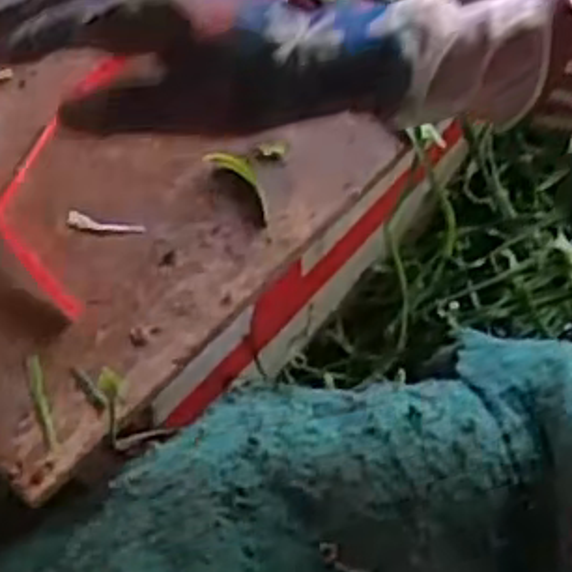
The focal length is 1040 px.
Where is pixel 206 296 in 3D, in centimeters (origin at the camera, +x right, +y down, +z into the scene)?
(-4.0, 0.5, 52.1)

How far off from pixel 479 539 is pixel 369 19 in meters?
0.227

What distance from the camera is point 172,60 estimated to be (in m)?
0.411

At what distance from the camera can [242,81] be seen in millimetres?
416

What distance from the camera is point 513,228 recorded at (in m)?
0.831

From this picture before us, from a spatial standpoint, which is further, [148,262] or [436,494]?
[148,262]

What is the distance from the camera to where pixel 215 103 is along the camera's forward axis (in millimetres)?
420

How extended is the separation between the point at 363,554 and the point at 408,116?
185 mm

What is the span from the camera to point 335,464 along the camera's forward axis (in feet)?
1.527

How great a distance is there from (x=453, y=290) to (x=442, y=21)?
15.32 inches

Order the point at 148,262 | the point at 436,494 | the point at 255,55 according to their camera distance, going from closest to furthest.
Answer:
the point at 255,55, the point at 436,494, the point at 148,262

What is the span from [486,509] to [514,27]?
0.208 metres

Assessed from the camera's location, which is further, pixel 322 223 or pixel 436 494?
pixel 322 223

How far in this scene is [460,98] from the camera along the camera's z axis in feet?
1.462

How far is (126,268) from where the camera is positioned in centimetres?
52.2

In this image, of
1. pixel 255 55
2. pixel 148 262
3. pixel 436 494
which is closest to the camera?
pixel 255 55

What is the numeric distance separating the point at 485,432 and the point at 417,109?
6.16 inches

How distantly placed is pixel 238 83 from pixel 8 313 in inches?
6.79

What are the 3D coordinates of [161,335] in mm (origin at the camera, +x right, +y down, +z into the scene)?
(-61, 24, 508)

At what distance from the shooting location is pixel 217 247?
20.96 inches

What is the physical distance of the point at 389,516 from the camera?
451mm

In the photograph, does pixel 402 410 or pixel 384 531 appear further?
pixel 402 410

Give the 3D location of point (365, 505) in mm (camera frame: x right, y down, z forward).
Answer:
(33, 93, 453)
